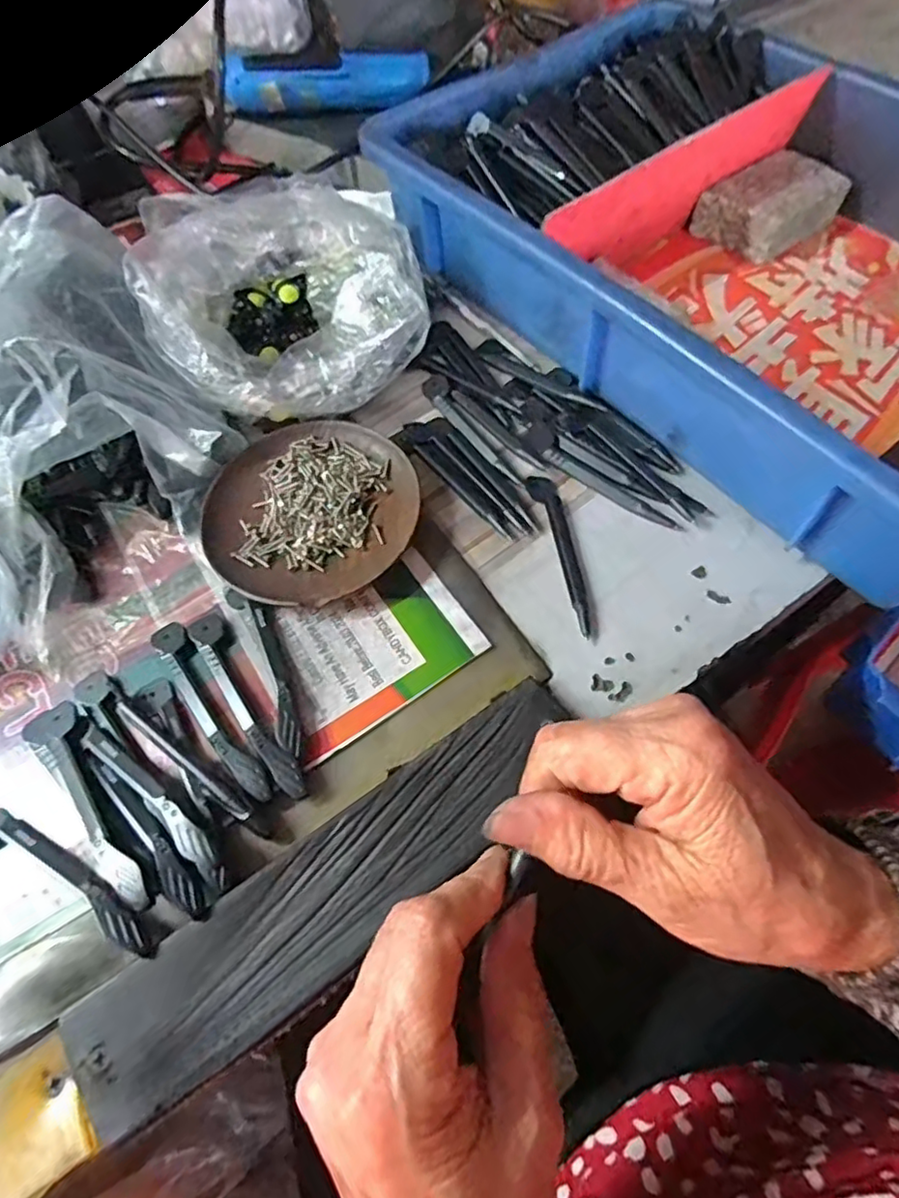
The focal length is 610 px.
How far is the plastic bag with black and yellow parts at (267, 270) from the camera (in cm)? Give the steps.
Edge pixels: (127, 285), (425, 285)
Actual size ≈ 17.7 cm
Apparent size = 425 - 127 = 298 px
Distance from the camera = focal length * actual size / apparent size = 610 * 17.7 / 298 = 36.2 cm
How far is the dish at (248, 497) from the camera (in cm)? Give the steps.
Edge pixels: (202, 514), (420, 514)
Actual size ≈ 11.9 cm
Apparent size = 420 - 202 = 218 px
Distance from the camera = focal length * actual size / apparent size = 610 * 11.9 / 218 = 33.3 cm
